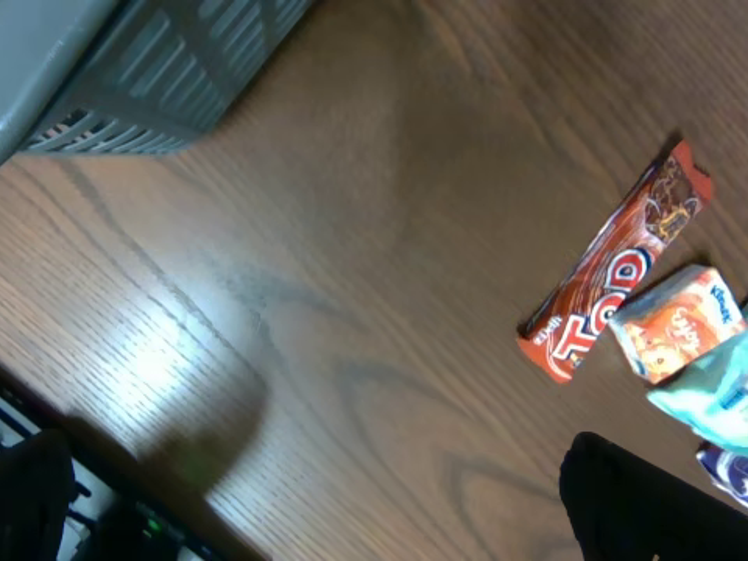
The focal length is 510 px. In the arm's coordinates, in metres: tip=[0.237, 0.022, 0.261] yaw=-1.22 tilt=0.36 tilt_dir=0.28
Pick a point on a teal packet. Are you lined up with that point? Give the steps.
Teal packet: pixel (736, 390)
Going straight down, the gripper lands at: (303, 291)
Offset right in the picture ≈ 0.288 m
Offset up in the picture ≈ -0.059 m
Picture right, in the arm's axes = (cos(yaw), sin(yaw)) = (cos(-1.22), sin(-1.22)) = (0.344, -0.939)
Picture up, in the arm's axes = (-sin(yaw), cos(yaw)) = (0.939, 0.344)
Move = offset right × picture right + offset up × picture up = 0.288 × (0.344, -0.939) + (-0.059) × (0.939, 0.344) = (0.044, -0.291) m
Target = tip + move = (0.237, 0.022) + (0.044, -0.291) = (0.281, -0.269) m
Length of the move = √(0.044² + (-0.291)²) = 0.294 m
Lined up (within 0.02 m)? 0.294 ≥ 0.02, so no
